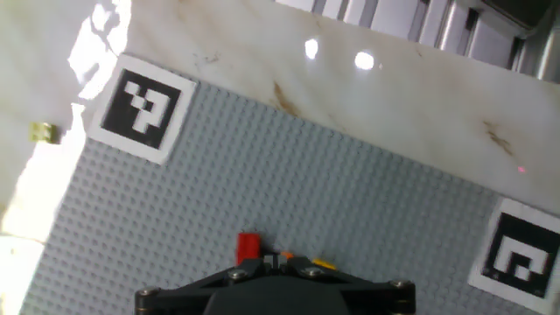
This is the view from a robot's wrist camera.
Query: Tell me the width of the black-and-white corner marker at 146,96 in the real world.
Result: approximately 2.7 in
